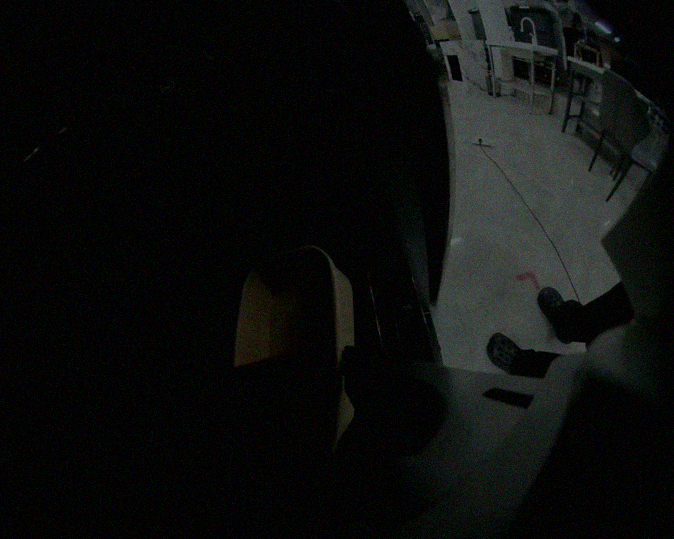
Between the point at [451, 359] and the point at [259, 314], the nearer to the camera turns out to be the point at [259, 314].
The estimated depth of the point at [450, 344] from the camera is 22.6 inches.
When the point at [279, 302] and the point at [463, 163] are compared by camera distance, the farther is the point at [463, 163].
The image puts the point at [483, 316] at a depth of 21.4 inches.
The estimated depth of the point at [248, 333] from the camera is 5.5 inches.
